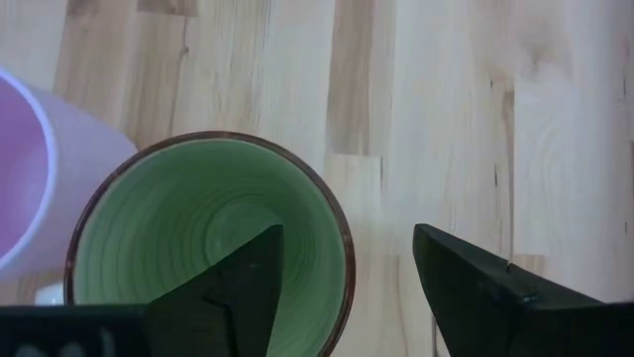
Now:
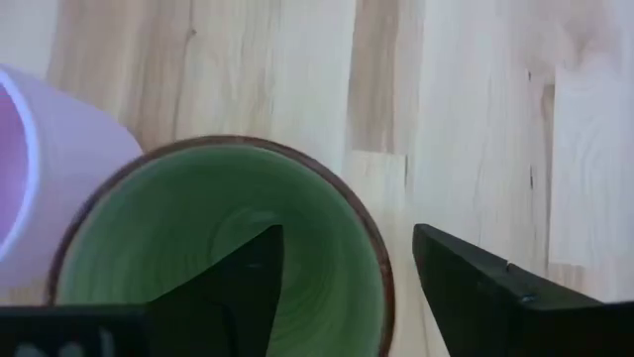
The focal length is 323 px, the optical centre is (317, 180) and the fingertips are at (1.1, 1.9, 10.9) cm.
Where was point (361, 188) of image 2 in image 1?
[340, 189]
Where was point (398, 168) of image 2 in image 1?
[374, 169]
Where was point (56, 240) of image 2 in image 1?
[71, 230]
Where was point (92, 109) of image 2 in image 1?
[96, 120]
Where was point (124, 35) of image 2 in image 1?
[123, 54]
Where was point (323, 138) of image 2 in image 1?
[305, 144]
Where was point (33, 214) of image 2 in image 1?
[51, 206]
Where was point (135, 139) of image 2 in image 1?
[134, 145]
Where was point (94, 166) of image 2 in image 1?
[101, 167]
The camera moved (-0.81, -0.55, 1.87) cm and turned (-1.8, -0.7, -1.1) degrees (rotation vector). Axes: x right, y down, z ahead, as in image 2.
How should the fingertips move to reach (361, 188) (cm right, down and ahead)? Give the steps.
In image 1: (340, 189)
Lens distortion: small
With the camera's turn undone = (340, 189) rotated by (1.8, 0.7, 1.1) degrees = (344, 179)
Shift in x = 344 - 361 = -17 px
Pixels from centre = 344 - 317 = 27 px
Depth = (focal length × move right - pixels from centre × move ahead) / shift = (323 × (-0.81) - 27 × 1.87) / (-17) = (-261.63 - 50.49) / (-17) = -312.12 / (-17) = 18.4 cm
Right of the camera = (x - centre x) × depth / focal length = (361 - 317) × 18.4 / 323 = 2.5 cm
Down from the camera = (y - centre y) × depth / focal length = (188 - 180) × 18.4 / 323 = 0.5 cm
From the fingertips = (right, down, depth) - fingertips = (2.5, 0.5, 18.4) - (1.1, 1.9, 10.9) = (1.4, -1.4, 7.5) cm
If I closed now, would that point be between the fingertips? no
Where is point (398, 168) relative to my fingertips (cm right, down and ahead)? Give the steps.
In image 1: (374, 169)
Lens distortion: small
With the camera's turn undone = (374, 169) rotated by (1.8, 0.7, 1.1) degrees = (378, 160)
Shift in x = 378 - 398 = -20 px
Pixels from centre = 378 - 317 = 61 px
Depth = (focal length × move right - pixels from centre × move ahead) / shift = (323 × (-0.81) - 61 × 1.87) / (-20) = (-261.63 - 114.07) / (-20) = -375.7 / (-20) = 18.8 cm
Right of the camera = (x - centre x) × depth / focal length = (398 - 317) × 18.8 / 323 = 4.7 cm
Down from the camera = (y - centre y) × depth / focal length = (168 - 180) × 18.8 / 323 = -0.7 cm
From the fingertips = (right, down, depth) - fingertips = (4.7, -0.7, 18.8) - (1.1, 1.9, 10.9) = (3.6, -2.6, 7.9) cm
If I closed now, would that point be between the fingertips? no
